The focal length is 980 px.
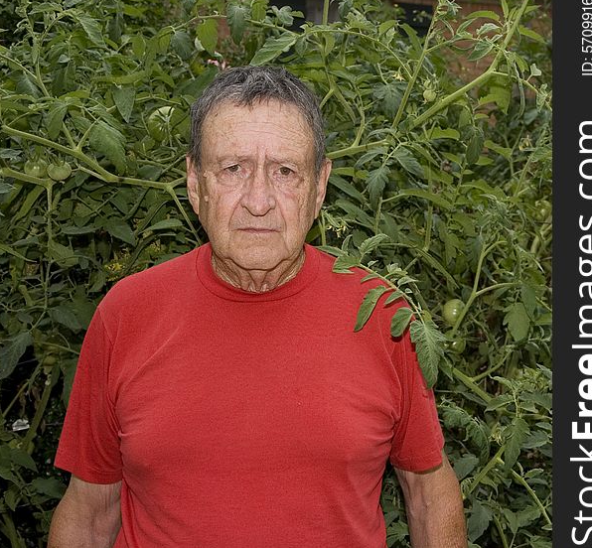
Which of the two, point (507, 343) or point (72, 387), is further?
point (507, 343)

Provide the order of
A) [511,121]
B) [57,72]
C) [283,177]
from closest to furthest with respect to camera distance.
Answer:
[283,177] → [57,72] → [511,121]

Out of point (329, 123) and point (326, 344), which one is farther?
point (329, 123)

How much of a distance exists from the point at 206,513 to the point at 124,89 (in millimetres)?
802

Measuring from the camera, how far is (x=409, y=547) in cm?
192

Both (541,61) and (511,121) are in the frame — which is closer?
(511,121)

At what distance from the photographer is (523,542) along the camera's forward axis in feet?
7.10

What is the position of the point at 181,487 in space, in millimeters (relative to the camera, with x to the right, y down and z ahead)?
(-177, 330, 1506)

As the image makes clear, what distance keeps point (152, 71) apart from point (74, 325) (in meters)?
0.52

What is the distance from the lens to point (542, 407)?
197 cm

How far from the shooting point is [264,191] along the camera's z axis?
151cm

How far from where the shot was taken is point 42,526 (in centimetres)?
202

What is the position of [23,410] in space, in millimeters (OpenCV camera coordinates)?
(-601, 301, 2155)

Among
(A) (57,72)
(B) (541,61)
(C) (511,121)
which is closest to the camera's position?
(A) (57,72)

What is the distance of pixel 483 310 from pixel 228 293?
709mm

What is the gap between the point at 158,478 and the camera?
1521mm

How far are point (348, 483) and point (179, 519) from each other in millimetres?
268

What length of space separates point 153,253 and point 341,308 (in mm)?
554

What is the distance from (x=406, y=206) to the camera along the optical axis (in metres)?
2.14

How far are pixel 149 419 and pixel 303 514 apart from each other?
28 centimetres

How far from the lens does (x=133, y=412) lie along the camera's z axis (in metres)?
1.55

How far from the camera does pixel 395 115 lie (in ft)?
6.03

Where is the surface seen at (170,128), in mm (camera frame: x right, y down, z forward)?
(-239, -277, 1853)
